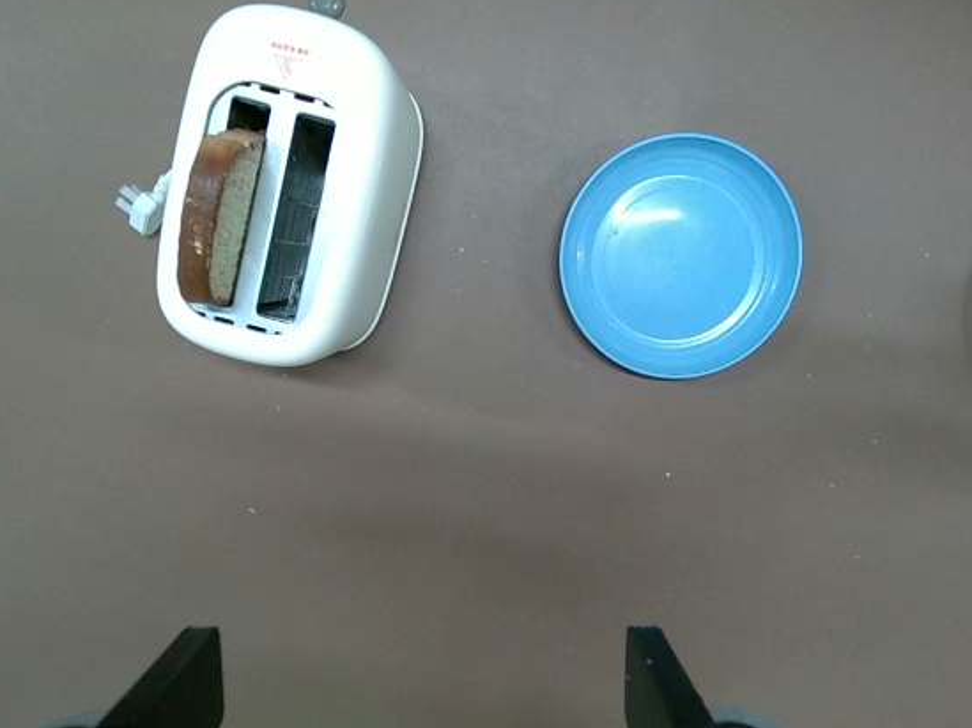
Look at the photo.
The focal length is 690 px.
If the slice at [225, 169] were shoved to the right across the picture, would it head toward the edge or the middle?
Answer: the middle
If claim one is that the slice at [225, 169] is narrower than the blue plate at [682, 236] and claim two is that the slice at [225, 169] is wider than the blue plate at [682, 236], which is accurate, claim two or claim one?
Answer: claim one
Moving sideways at a steady speed, the slice at [225, 169] would exit the picture slowest by heading which way, left or right?
Answer: right
Which border of the image, right or left, is nearer to the blue plate at [682, 236]?
Answer: right
The blue plate at [682, 236] would end up on which side, right or left, if the picture were turned through 360°?
Answer: right
Would the blue plate at [682, 236] slide through a gap that the slice at [225, 169] only barely fits through?
Answer: no
